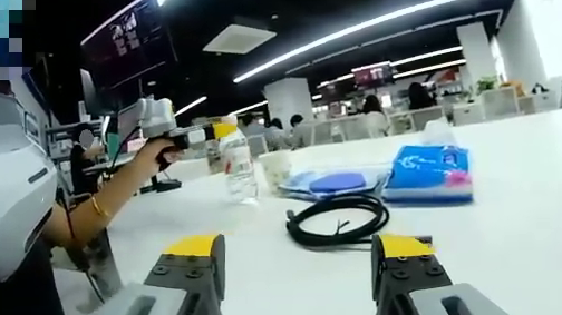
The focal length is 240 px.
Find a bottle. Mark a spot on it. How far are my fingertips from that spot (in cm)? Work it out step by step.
Where the fingertips would meet: pixel (312, 227), depth ≈ 12.8 cm
Bottle: pixel (239, 167), depth ≈ 43.9 cm
Forward = object depth − fingertip depth = 43.9 − 12.8 = 31.1 cm
Right of the fingertips ≈ -11.4 cm
Down from the fingertips ≈ 1.3 cm
Distance = √(forward² + right² + down²) = √(31.1² + (-11.4)² + 1.3²) = 33.1 cm
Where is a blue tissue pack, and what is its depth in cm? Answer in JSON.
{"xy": [429, 175], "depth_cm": 27.5}
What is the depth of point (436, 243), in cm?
18.0
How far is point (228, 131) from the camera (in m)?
0.45
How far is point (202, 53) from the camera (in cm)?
426.8
